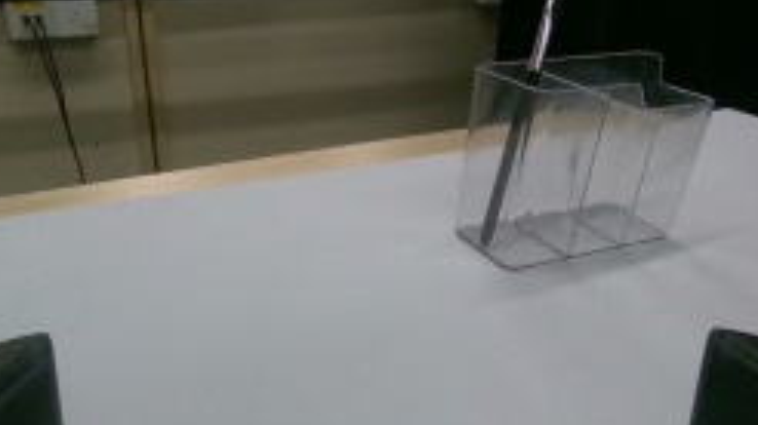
Edge to edge, how wide is the organizer at x=583, y=130? (in meters) Round it. Answer: It's about 0.13 m across.
distance from camera to the organizer at x=583, y=130? (in meters) Round it. Answer: Looks like 0.34 m.
